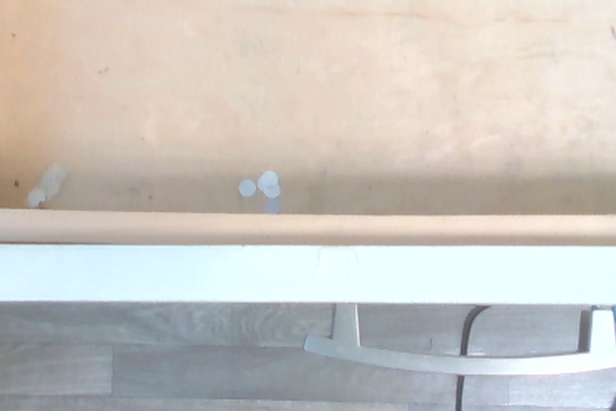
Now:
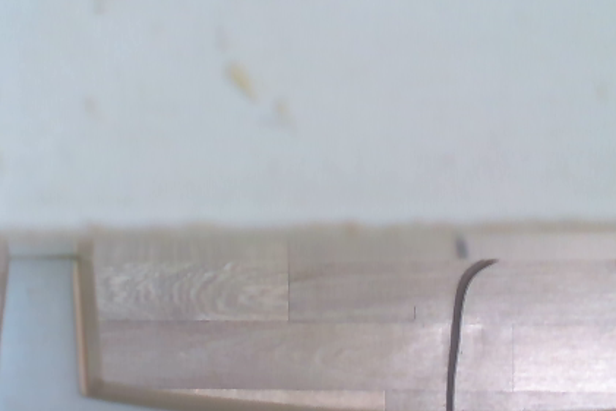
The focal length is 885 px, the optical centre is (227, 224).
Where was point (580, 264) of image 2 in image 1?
[560, 305]
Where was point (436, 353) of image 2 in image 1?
[448, 374]
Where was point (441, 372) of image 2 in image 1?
[451, 389]
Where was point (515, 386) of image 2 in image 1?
[510, 401]
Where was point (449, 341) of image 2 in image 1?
hidden
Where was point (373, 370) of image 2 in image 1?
[398, 387]
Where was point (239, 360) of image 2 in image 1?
[293, 377]
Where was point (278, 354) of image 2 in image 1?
[324, 373]
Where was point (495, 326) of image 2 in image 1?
[493, 354]
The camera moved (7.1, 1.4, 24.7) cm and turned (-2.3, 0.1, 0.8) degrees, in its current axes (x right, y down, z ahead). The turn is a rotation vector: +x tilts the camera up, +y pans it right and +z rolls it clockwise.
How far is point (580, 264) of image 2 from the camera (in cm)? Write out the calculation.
In image 1: (560, 305)
Lens distortion: small
Corrected for the turn = (560, 305) rotated by (2.3, -0.1, -0.8) degrees = (558, 265)
Disparity in x = 558 - 580 = -22 px
Pixels from centre = 558 - 227 = 331 px
Depth = (focal length · move right - pixels from centre · move ahead) / disparity = (885 · 7.1 - 331 · 24.7) / (-22) = (6283.5 - 8175.7) / (-22) = -1892.2 / (-22) = 86.0 cm
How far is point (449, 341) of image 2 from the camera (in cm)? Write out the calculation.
In image 1: hidden, so can't triangulate
Depth ≈ 85.9 cm
